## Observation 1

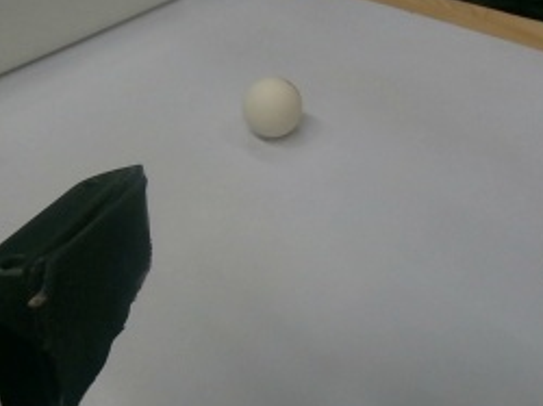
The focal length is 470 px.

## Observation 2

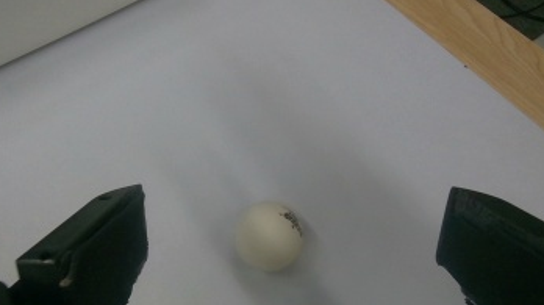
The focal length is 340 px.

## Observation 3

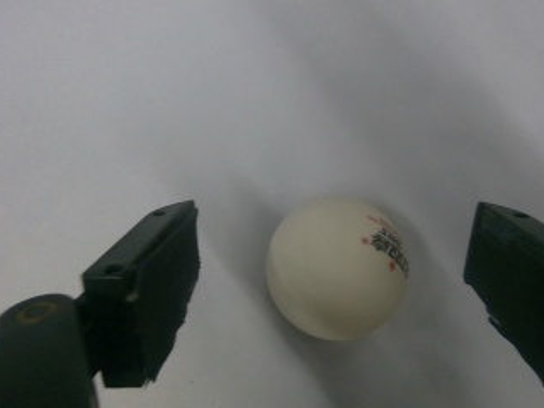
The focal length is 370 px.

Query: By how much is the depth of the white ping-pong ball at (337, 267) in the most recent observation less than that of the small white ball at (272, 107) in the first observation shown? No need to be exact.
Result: 21 centimetres
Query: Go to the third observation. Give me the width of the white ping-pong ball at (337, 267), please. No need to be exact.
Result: approximately 4 centimetres
